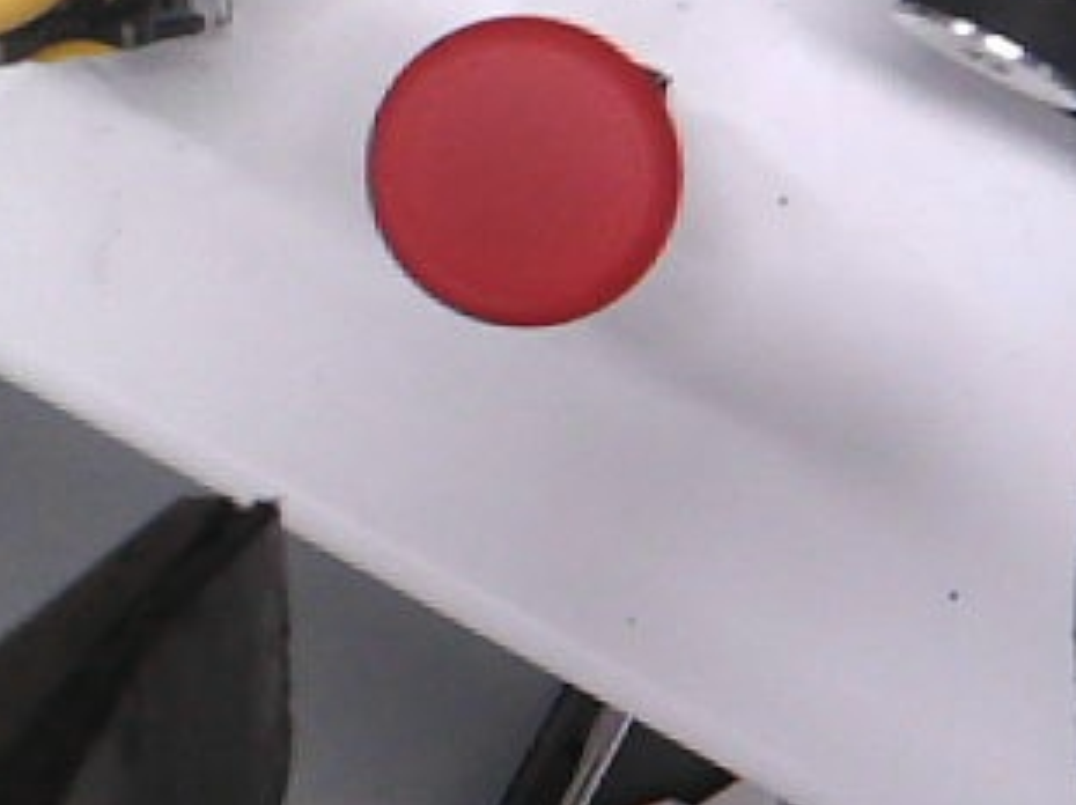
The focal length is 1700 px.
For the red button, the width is 0.038 metres.
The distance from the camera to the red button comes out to 0.206 metres.
